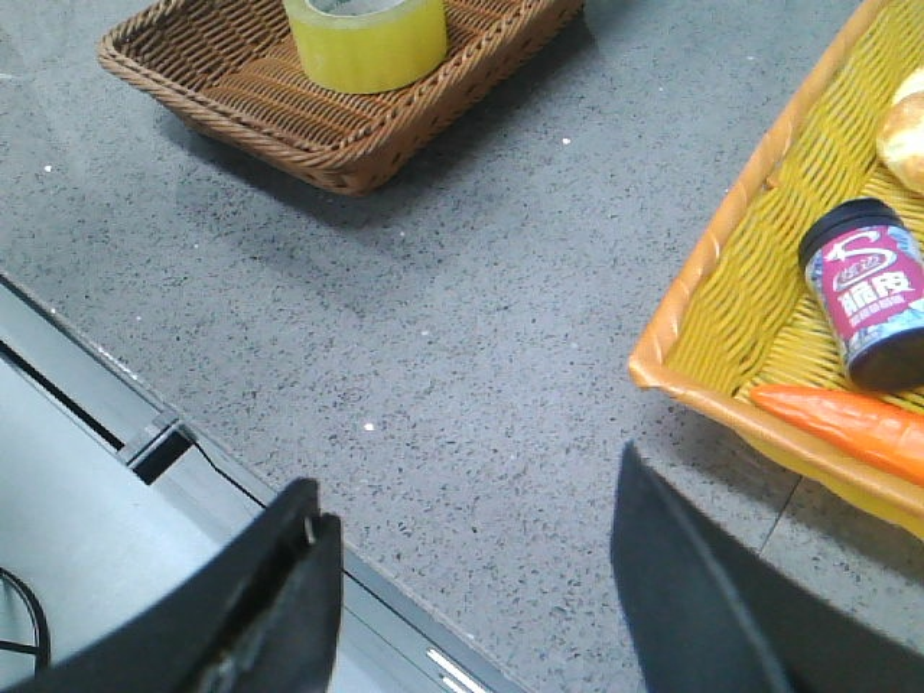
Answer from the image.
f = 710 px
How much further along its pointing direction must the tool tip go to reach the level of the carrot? 16 cm
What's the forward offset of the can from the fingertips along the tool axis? 22 cm
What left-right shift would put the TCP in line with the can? 18 cm right
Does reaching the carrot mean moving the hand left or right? right
